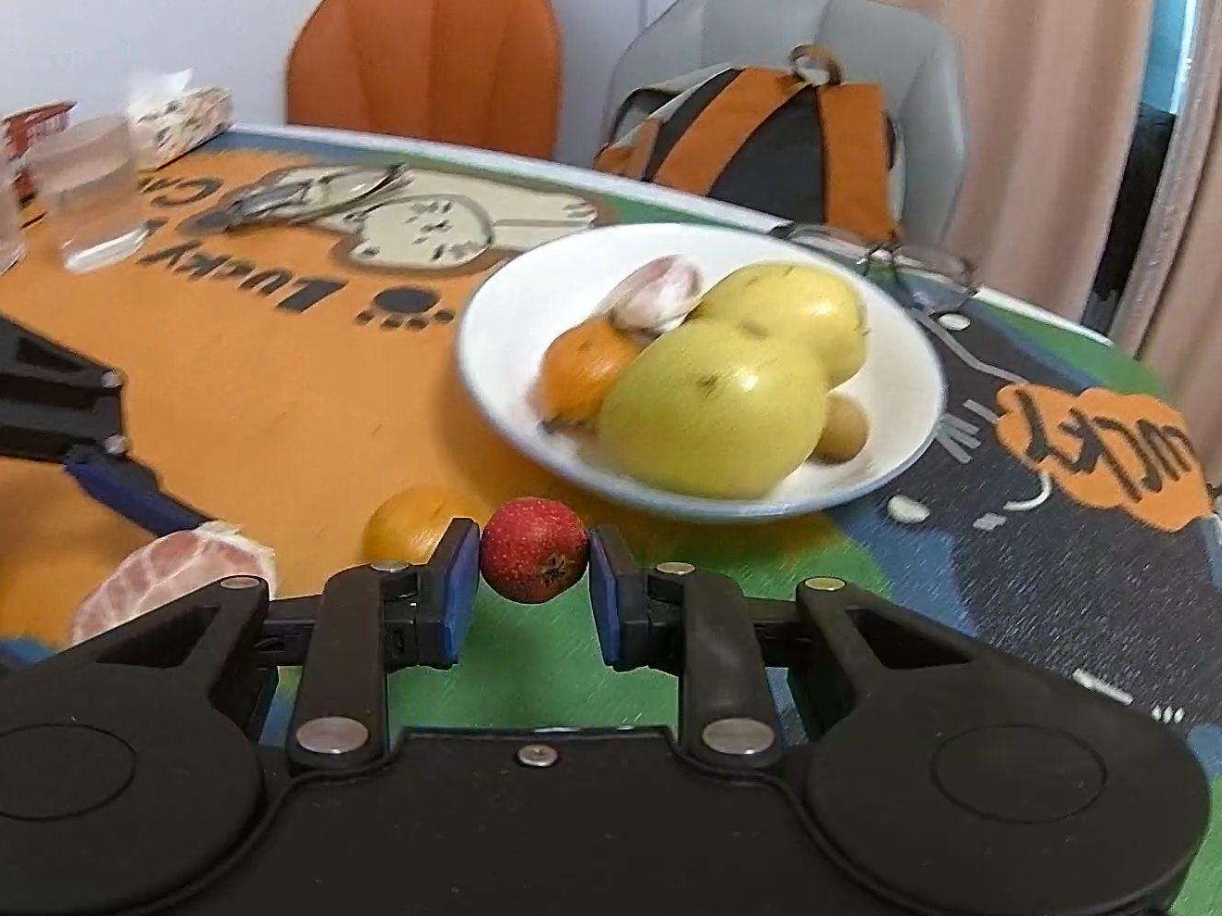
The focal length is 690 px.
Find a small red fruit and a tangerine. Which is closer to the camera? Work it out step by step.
Small red fruit: at (535, 543), depth: about 13.9 cm
Tangerine: at (591, 355), depth: about 26.1 cm
Comparison: 13.9 < 26.1
Closer to the camera: small red fruit
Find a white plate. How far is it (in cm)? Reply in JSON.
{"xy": [550, 288], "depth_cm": 33.1}
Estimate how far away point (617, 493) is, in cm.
21.0
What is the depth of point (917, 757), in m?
0.047
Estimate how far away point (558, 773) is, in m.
0.052
